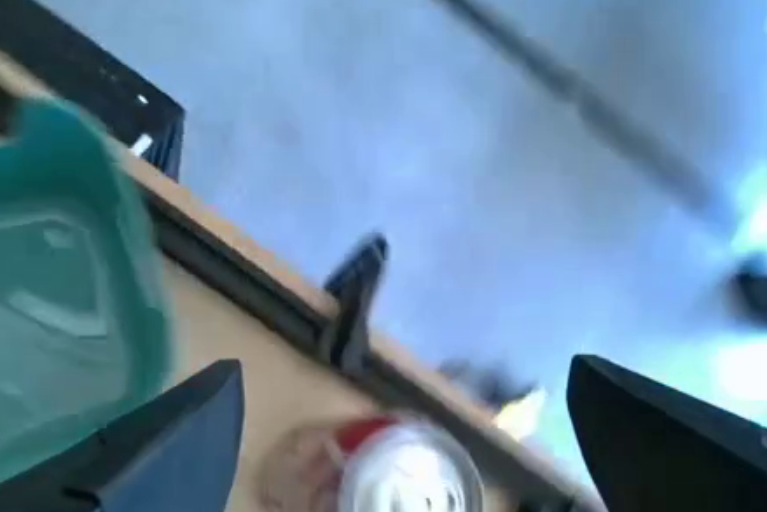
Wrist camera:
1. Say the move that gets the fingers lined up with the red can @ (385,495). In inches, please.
Shift it 0.0 inches to the left and 3.0 inches down.
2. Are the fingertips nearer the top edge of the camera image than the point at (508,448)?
Yes.
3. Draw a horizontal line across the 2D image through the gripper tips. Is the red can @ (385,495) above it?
No.
